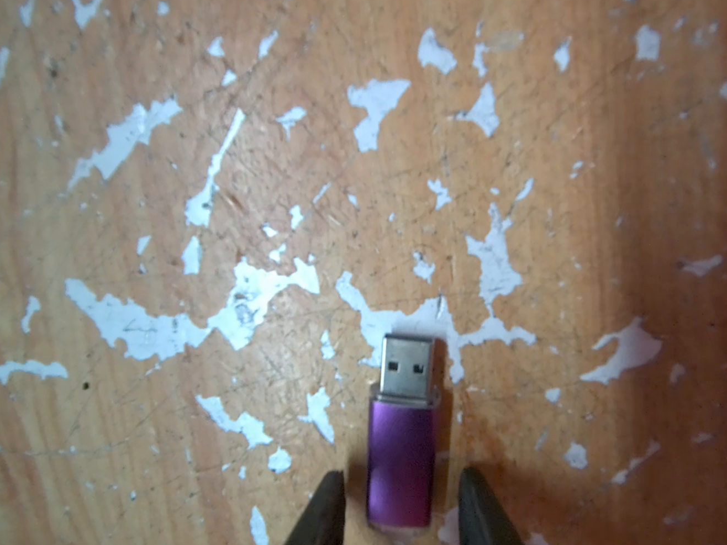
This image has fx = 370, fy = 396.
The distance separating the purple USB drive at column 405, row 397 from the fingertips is 0.9 inches.
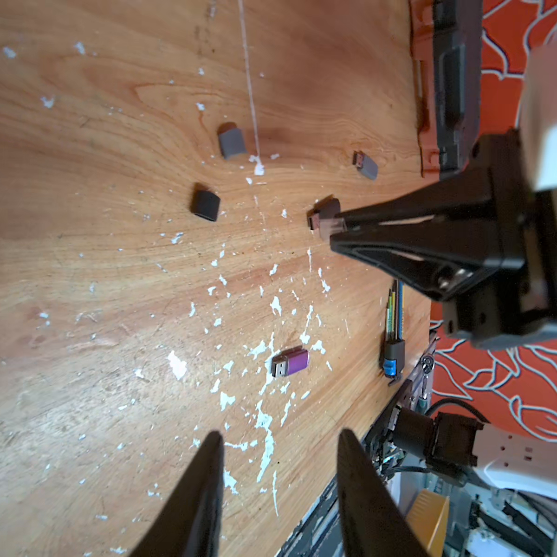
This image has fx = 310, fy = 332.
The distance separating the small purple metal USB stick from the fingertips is 7.4 inches.
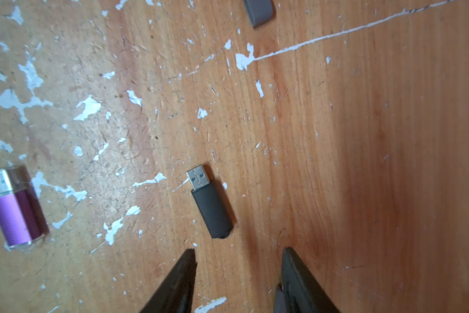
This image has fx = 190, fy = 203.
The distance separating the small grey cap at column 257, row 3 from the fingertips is 5.7 inches.
